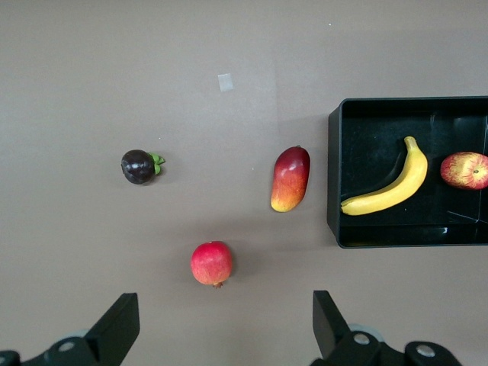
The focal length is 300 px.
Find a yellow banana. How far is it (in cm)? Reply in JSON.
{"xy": [393, 191], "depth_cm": 53.5}
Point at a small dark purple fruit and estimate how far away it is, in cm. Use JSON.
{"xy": [139, 167], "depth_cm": 51.8}
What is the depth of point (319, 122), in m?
0.556
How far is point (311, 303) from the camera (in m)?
0.610
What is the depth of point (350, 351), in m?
0.098
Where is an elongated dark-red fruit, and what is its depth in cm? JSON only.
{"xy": [290, 179], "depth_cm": 51.6}
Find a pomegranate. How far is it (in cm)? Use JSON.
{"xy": [211, 263], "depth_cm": 52.9}
